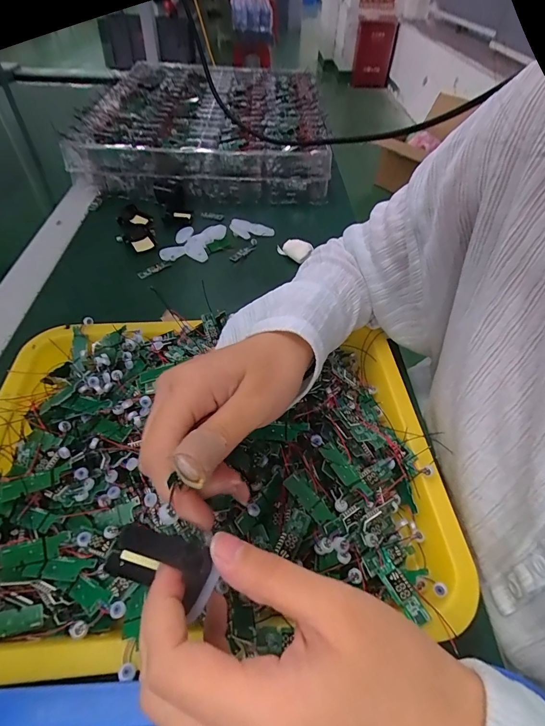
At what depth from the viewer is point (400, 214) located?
0.286 m

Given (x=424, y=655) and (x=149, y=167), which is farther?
(x=149, y=167)

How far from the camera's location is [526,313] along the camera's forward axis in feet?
0.687

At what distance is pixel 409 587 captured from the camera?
8.57 inches

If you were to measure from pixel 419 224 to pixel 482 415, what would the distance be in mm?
137

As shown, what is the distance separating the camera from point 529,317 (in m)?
0.208

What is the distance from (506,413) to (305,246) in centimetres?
33.6

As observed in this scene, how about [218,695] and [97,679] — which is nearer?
[218,695]

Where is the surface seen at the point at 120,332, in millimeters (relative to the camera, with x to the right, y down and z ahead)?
(-134, -27, 332)

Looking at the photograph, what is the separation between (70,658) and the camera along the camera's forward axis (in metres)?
0.195

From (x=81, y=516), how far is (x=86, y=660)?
3.10 inches

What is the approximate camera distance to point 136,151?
1.831 feet

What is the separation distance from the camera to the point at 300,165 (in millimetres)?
579

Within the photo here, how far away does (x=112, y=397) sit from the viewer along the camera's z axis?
28.5 centimetres

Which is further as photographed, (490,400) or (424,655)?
(490,400)

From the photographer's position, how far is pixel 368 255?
0.316m

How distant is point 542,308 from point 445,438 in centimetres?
10.9

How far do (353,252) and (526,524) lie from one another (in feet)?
0.764

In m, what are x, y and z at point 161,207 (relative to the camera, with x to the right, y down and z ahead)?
(-0.170, -0.238, 0.576)

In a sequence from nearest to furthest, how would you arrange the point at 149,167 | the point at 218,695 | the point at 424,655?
1. the point at 218,695
2. the point at 424,655
3. the point at 149,167

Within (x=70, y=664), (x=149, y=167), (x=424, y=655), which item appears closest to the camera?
(x=424, y=655)

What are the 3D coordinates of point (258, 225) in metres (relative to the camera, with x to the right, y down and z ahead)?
(-0.020, -0.197, 0.536)

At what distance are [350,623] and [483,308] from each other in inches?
7.25
